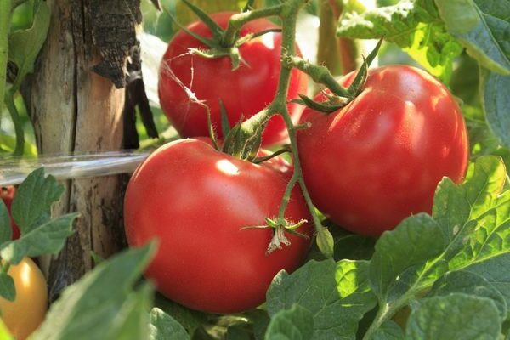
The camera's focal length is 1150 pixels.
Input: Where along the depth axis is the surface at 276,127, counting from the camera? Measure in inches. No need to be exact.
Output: Around 22 inches.
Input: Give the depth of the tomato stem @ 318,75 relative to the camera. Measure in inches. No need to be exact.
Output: Depth: 19 inches.
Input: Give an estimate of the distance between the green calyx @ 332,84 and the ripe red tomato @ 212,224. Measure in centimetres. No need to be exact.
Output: About 8 centimetres.
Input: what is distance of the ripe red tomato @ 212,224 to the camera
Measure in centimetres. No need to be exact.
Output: Around 47 centimetres.
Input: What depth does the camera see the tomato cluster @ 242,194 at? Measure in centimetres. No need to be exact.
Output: About 47 centimetres.
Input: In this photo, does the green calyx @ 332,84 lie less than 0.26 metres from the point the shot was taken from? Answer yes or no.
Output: No.
